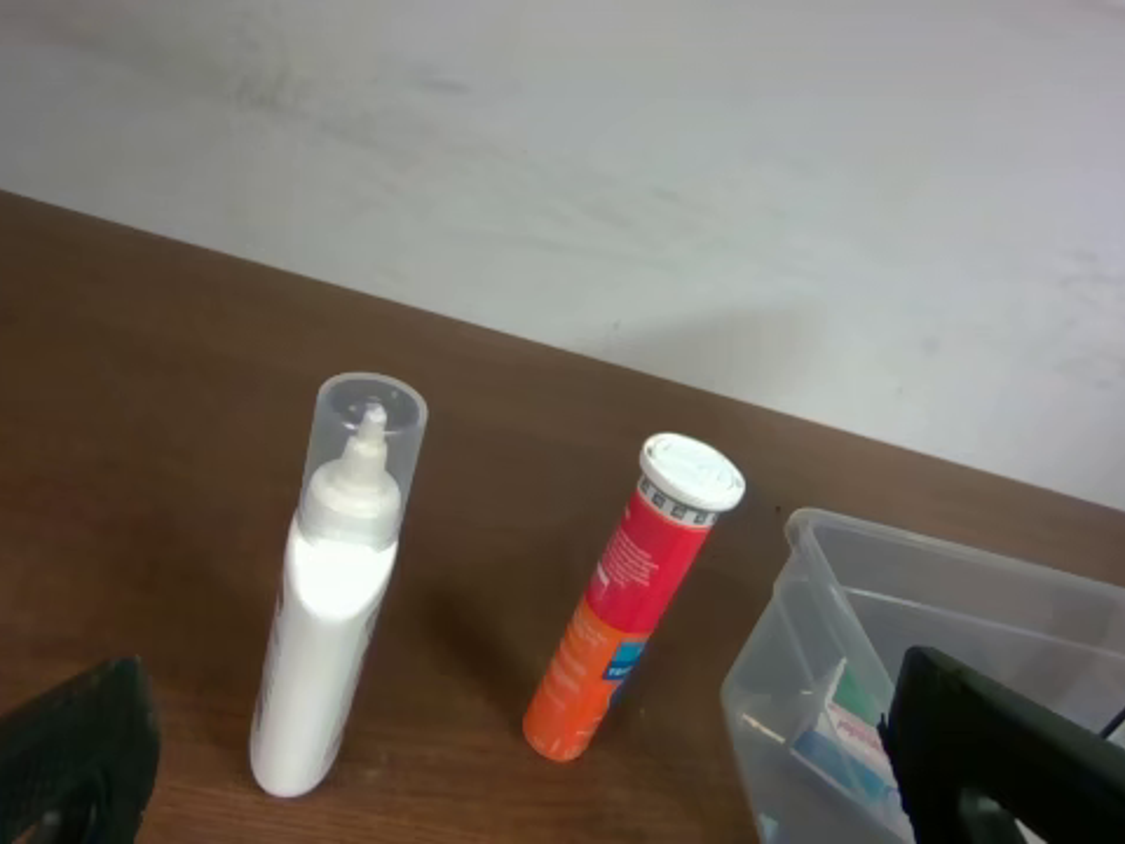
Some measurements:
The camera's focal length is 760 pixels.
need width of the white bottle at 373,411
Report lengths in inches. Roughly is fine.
Roughly 1 inch.
